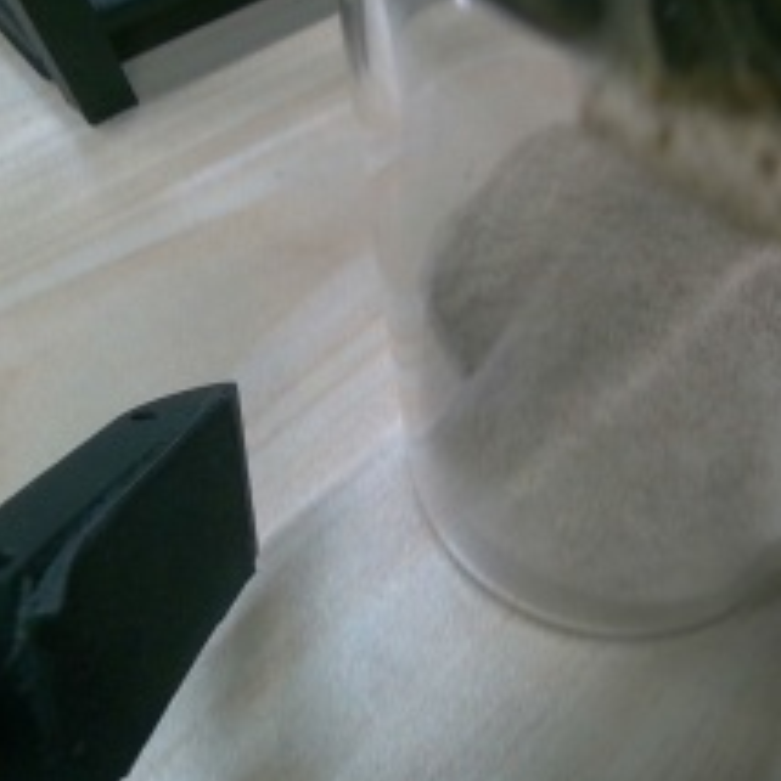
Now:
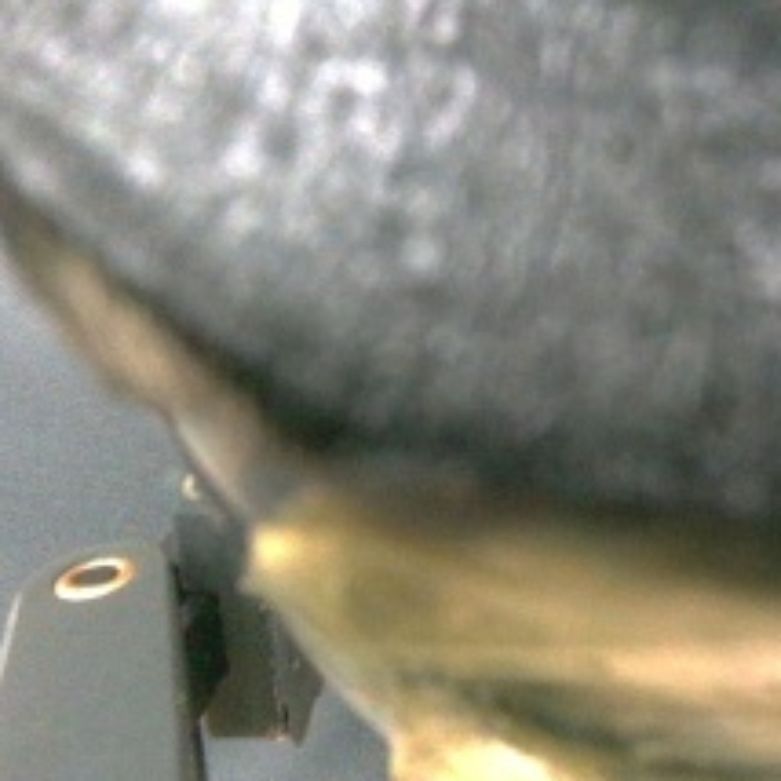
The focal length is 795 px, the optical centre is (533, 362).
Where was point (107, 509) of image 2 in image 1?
out of view
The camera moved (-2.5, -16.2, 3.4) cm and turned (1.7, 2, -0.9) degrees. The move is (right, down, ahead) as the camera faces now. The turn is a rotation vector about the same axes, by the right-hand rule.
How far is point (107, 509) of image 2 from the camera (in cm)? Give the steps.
Same point in image 1: out of view, so can't triangulate
Depth ≈ 15.4 cm
